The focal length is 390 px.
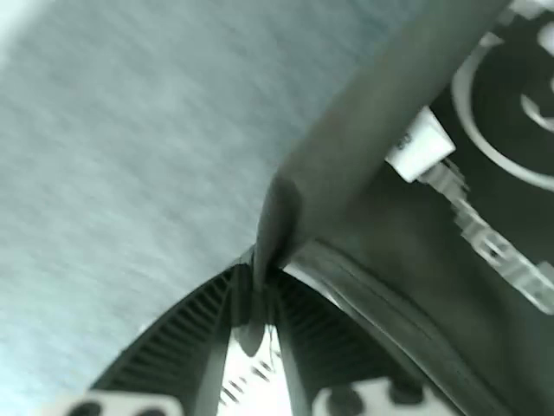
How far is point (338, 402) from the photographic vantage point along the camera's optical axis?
0.08 meters

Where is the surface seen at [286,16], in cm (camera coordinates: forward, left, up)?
(16.0, -0.7, 7.6)

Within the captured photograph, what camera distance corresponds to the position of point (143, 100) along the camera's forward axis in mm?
179

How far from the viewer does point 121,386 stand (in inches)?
3.21

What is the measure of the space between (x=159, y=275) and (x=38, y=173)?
0.08 m

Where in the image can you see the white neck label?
(421, 145)

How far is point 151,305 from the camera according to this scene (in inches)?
8.29

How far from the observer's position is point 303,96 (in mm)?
169

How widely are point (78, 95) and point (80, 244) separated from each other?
75 mm

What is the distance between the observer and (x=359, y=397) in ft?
0.25

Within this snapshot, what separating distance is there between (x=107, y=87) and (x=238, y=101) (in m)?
0.06

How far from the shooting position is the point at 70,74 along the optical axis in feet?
0.59

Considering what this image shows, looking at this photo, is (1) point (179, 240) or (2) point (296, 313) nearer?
(2) point (296, 313)

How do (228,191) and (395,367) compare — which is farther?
(228,191)

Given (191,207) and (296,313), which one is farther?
(191,207)

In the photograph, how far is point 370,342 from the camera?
0.09m

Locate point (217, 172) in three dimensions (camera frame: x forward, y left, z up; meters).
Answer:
(0.184, 0.024, 0.015)

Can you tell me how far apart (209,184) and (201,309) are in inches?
3.50
